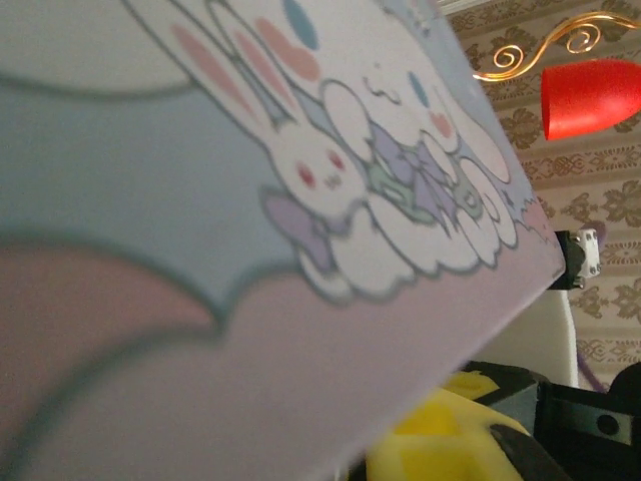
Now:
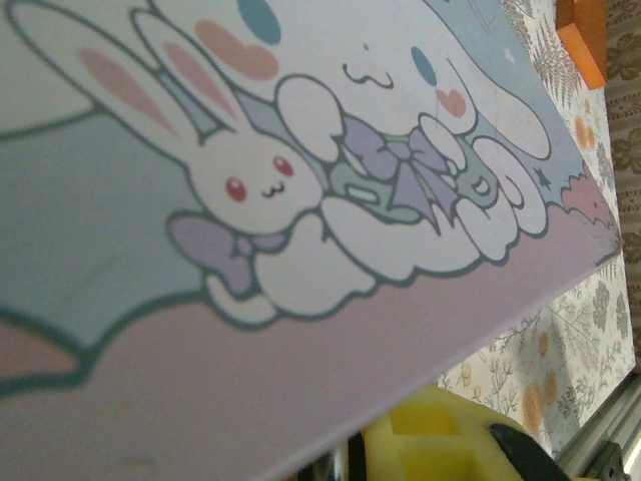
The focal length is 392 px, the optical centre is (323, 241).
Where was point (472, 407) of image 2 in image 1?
on the gripper
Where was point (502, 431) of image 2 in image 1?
on the gripper
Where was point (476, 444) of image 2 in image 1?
on the gripper
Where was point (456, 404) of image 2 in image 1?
on the gripper
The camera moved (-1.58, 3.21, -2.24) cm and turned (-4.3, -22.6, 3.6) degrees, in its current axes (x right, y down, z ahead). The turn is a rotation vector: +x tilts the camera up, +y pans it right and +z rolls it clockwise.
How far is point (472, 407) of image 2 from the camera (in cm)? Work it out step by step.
Same point in image 1: it moves with the camera, so can't triangulate
Depth: about 6.9 cm
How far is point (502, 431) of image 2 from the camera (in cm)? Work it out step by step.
Same point in image 1: it moves with the camera, so can't triangulate
Depth: about 6.1 cm
